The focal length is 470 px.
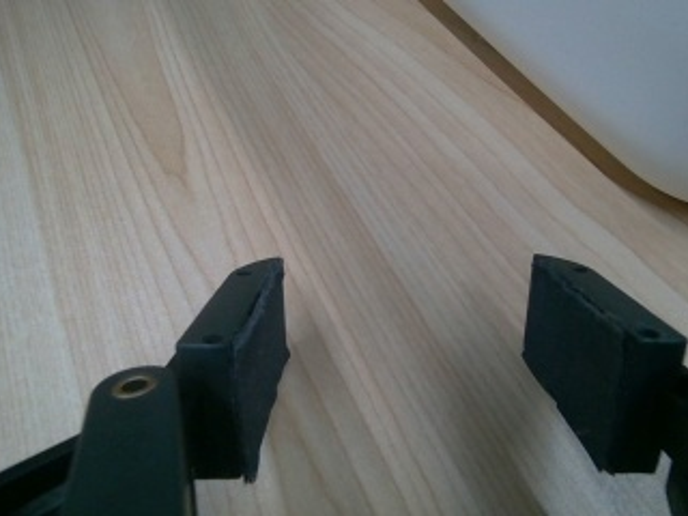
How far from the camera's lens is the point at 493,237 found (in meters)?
0.122

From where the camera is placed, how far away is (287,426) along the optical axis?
0.100 meters

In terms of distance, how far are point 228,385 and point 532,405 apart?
0.224 ft

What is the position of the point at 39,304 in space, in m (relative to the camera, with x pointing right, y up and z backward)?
(-0.075, -0.011, -0.118)

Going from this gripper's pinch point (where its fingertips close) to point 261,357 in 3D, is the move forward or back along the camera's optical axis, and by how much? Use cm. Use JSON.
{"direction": "back", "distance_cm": 3.7}

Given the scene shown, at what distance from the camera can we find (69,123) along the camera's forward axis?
151 millimetres

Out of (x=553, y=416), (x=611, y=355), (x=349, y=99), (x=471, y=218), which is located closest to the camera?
(x=611, y=355)

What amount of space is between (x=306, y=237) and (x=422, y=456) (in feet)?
0.199

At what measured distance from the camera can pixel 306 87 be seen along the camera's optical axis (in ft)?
0.509

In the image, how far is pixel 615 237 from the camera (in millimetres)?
120

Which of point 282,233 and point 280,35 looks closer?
point 282,233

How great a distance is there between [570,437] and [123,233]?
120 mm

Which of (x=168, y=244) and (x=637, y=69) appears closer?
(x=637, y=69)

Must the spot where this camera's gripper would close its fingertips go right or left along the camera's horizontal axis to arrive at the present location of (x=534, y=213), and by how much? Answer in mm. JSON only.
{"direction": "right", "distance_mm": 37}

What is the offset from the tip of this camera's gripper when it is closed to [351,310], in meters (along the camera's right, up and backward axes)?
(-0.013, -0.006, -0.001)

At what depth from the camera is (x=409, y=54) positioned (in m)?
0.162

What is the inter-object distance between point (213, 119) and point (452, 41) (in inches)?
3.46

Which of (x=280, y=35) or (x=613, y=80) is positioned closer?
(x=613, y=80)

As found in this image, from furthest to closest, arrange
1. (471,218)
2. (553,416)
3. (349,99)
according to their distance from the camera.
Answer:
1. (349,99)
2. (471,218)
3. (553,416)

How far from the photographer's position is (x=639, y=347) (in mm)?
61

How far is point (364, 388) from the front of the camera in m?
0.103

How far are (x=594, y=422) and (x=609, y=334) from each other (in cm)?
1.4

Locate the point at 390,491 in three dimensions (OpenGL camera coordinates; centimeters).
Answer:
(0.9, -4.6, -9.2)

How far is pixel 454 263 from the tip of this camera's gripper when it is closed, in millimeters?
16

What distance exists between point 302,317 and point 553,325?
5.7 centimetres

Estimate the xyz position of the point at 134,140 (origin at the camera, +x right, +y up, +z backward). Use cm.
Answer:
(-6.4, 3.6, -14.6)

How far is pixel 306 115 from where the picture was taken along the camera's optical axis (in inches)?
5.85
